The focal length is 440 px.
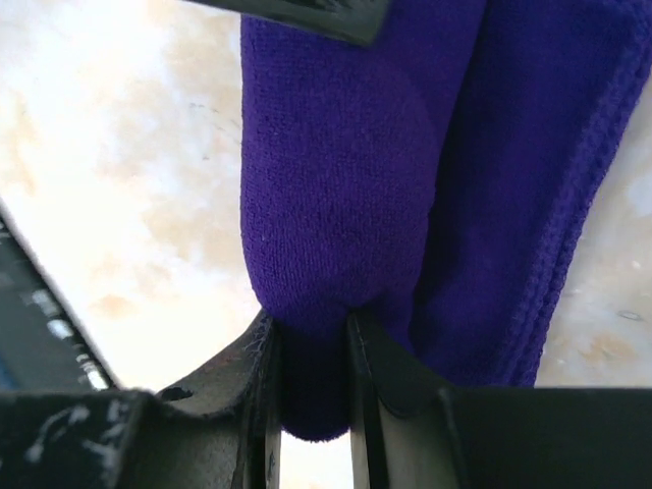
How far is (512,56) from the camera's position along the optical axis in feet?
0.432

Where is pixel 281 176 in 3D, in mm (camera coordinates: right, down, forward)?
(-11, -17, 109)

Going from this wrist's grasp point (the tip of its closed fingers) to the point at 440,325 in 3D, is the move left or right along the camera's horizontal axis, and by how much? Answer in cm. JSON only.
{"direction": "right", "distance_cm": 4.2}

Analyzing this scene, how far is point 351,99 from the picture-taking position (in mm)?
104

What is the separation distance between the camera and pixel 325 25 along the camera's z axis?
0.290 ft

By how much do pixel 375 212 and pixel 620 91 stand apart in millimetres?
84

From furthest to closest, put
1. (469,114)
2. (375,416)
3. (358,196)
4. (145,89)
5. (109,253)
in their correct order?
(109,253) → (145,89) → (469,114) → (358,196) → (375,416)

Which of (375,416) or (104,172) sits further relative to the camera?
(104,172)

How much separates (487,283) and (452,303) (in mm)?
13

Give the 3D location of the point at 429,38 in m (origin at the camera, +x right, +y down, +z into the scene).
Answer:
(0.026, -0.052, 0.111)

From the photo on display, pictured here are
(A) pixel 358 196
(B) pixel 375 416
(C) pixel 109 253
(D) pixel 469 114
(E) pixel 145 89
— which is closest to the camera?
(B) pixel 375 416

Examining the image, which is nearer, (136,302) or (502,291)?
(502,291)

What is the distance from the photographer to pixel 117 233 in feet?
0.684

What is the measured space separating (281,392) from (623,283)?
0.387ft

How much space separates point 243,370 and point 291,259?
0.035 meters

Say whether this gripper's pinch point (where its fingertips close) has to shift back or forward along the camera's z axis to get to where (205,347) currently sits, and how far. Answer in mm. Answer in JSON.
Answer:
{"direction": "forward", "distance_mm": 58}

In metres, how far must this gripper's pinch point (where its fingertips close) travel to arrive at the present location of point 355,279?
0.037

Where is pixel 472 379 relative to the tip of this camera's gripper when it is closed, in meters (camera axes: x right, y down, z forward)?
(0.054, 0.027, 0.009)

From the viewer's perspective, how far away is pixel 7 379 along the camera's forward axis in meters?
0.251

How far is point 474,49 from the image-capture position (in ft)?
0.443

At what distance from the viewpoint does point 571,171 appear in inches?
5.28

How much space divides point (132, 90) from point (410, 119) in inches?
5.25

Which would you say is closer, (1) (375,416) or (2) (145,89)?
(1) (375,416)

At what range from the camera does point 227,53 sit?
0.171 meters

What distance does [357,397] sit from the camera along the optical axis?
98 mm

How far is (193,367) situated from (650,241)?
0.635 ft

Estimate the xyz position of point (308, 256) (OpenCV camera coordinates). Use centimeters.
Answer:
(-0.5, 0.3, 11.2)
